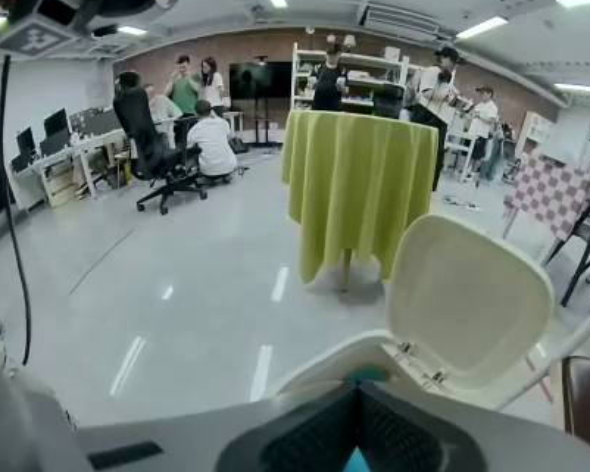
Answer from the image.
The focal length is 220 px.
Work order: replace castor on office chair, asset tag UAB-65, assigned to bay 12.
Query: Depth to the table located at column 359, row 187, please. No need to be exact.
Result: 734 mm.
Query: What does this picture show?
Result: A wide-angle view of a bright indoor workspace with a green-draped table, an open cream-coloured lid in the foreground, and several people, desks and shelves in the background.
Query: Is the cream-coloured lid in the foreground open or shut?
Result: The lid is open.
Query: For pixel column 562, row 325 and pixel column 370, row 105, which is farther from the camera?
Result: Pixel column 370, row 105.
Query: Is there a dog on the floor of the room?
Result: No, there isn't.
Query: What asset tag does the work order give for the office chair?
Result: The asset tag is UAB-65.
